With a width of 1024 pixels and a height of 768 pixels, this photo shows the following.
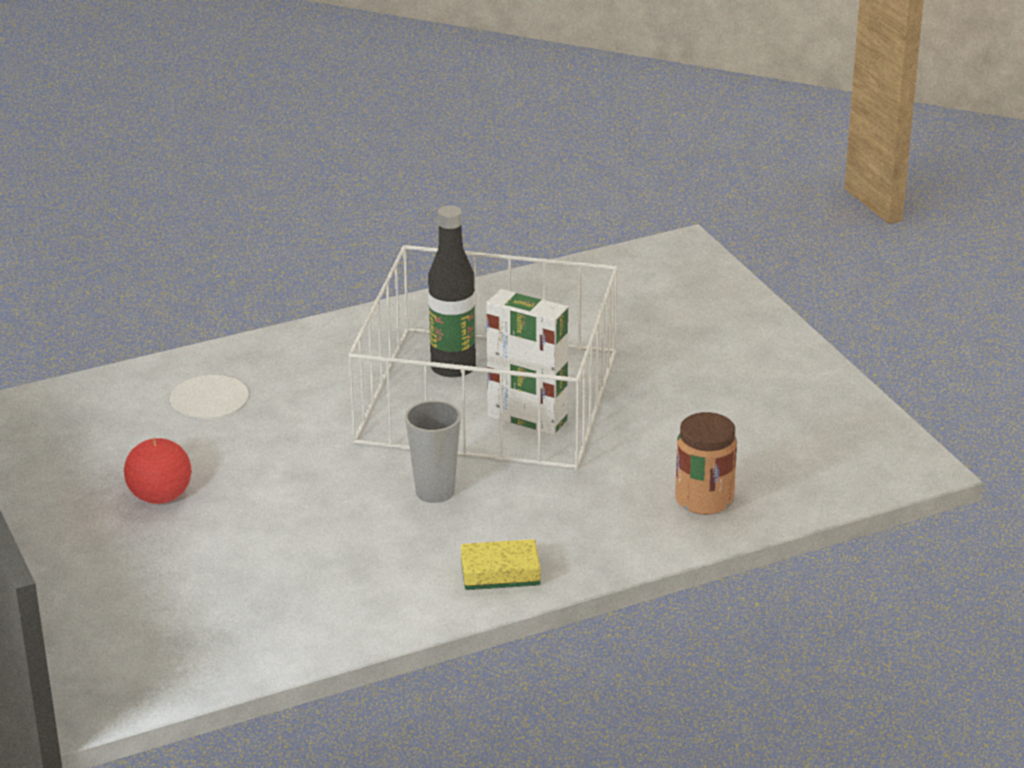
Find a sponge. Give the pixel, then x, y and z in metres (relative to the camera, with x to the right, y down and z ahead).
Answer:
[500, 564], at (-0.013, 0.207, 2.675)

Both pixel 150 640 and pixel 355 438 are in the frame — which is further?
pixel 355 438

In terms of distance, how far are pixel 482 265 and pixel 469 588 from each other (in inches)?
94.97

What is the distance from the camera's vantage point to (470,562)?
2678 mm

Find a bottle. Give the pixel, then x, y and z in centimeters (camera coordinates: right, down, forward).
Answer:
(451, 299), at (-7.8, -10.8, 299.4)

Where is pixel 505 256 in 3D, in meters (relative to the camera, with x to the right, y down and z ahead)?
(-0.009, -0.167, 3.060)

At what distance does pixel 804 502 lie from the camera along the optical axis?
9.249ft

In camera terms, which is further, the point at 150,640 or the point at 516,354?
the point at 516,354

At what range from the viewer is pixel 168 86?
5.794m

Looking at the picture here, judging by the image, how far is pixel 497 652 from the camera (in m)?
3.940

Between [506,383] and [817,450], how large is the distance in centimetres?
39.7

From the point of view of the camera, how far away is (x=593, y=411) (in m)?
2.979

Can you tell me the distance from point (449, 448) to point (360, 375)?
20.8 centimetres

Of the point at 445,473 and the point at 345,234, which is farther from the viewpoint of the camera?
the point at 345,234

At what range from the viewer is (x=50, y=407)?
9.856 feet

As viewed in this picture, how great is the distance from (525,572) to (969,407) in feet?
6.856

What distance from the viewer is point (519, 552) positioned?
8.838 feet

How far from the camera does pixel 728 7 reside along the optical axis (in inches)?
226.79

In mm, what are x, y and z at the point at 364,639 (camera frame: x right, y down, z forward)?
(-164, 285, 2605)
